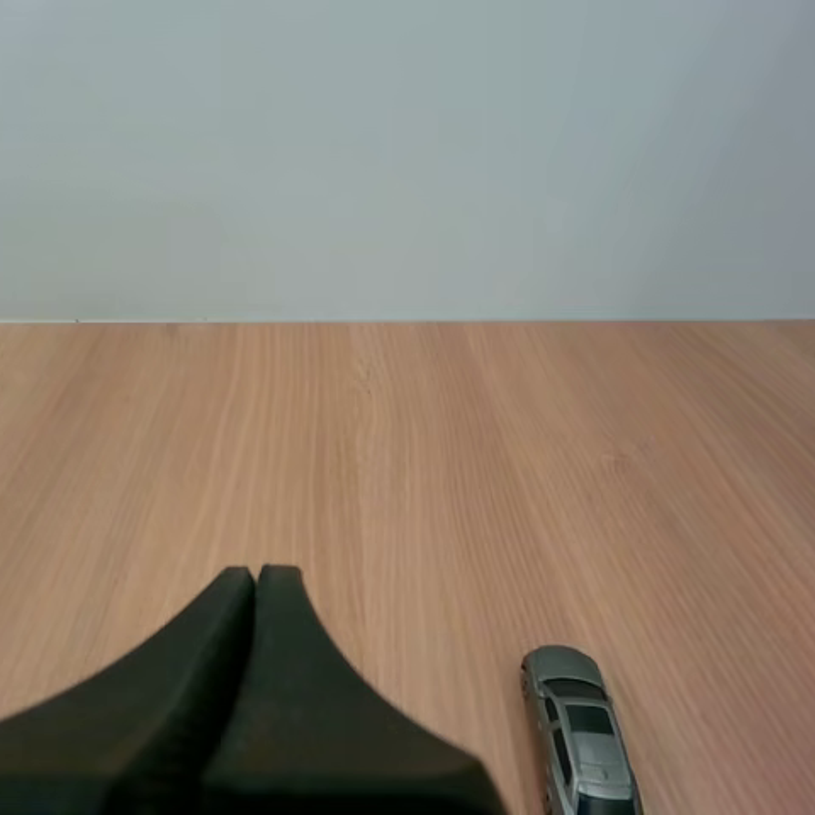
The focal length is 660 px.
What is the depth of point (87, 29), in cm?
37.7
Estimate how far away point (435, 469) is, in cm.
35.0
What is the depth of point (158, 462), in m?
0.353
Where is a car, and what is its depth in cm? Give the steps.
Location: (588, 768)
Edges: (540, 740), (617, 725)
Size in pixels = sqrt((617 - 540)^2 + (740 - 725)^2) = 78 px
Real size ≈ 2.4 cm
Distance from the camera = focal length * real size / size in pixels = 660 * 2.4 / 78 = 20.3 cm
